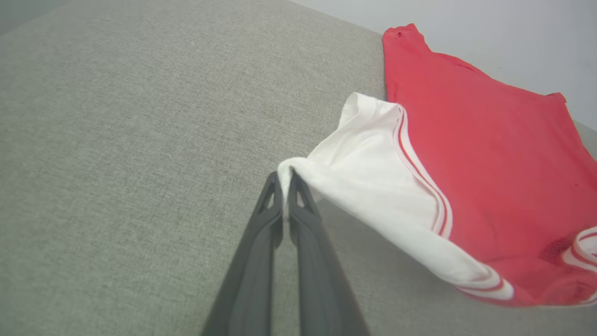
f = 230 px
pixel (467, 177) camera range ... 0.214 metres
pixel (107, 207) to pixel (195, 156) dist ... 0.062 metres
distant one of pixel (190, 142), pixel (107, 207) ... Pixel (190, 142)
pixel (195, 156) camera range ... 0.167 metres
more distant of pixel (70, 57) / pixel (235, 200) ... Pixel (70, 57)
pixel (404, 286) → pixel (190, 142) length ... 0.186 metres
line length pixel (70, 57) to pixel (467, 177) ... 0.388 metres
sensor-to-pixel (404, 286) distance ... 0.155 metres
